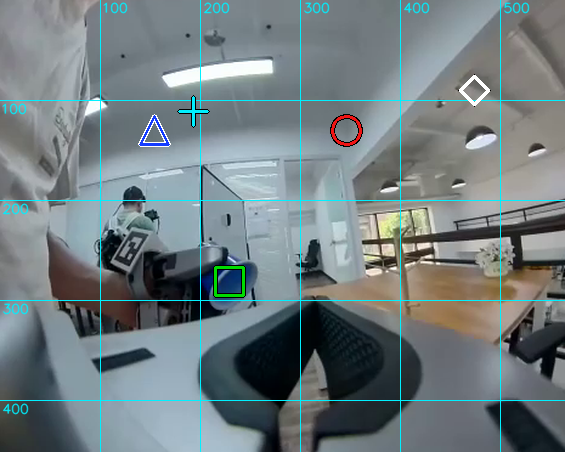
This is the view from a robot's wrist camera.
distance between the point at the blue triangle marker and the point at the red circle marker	332 centimetres
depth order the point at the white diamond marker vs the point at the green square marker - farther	the point at the white diamond marker
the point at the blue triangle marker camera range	273 centimetres
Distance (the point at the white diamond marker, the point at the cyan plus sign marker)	515 centimetres
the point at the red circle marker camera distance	269 centimetres
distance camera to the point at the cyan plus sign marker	274 centimetres
